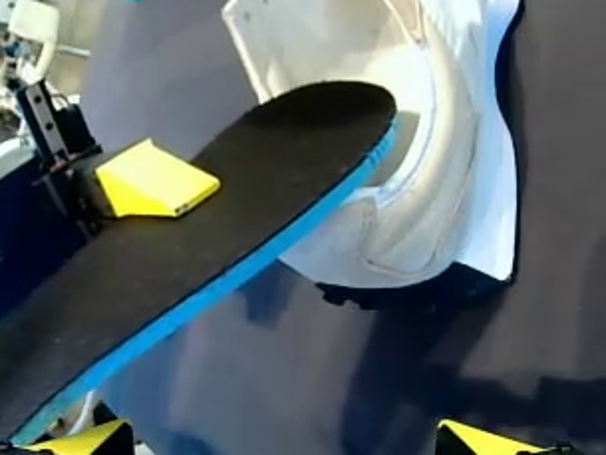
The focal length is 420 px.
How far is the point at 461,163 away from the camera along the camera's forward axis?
0.144 m

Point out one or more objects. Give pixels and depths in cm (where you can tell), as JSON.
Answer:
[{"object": "bright blue underside", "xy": [201, 303]}, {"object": "white fabric sneaker-style shoe", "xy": [418, 24], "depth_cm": 13.1}]

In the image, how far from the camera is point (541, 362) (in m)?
0.168

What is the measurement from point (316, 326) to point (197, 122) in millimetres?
243

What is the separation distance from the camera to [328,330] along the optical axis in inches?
10.19

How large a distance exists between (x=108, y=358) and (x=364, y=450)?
0.199 metres

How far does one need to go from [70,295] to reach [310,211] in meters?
0.072

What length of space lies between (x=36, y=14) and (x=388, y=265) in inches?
122.16

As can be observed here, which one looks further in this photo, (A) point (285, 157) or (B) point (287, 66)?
(B) point (287, 66)

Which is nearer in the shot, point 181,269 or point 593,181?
point 181,269

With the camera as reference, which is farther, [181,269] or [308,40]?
[308,40]

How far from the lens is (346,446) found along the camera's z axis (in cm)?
23.5

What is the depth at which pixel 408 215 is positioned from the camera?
134mm

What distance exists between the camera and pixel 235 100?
35.7cm

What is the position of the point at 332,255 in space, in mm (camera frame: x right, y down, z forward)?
(10, 9, 135)

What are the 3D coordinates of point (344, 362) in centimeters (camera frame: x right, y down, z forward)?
(2.6, 8.3, 24.7)

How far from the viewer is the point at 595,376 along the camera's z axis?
0.486ft

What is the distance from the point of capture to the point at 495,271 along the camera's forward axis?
0.579ft
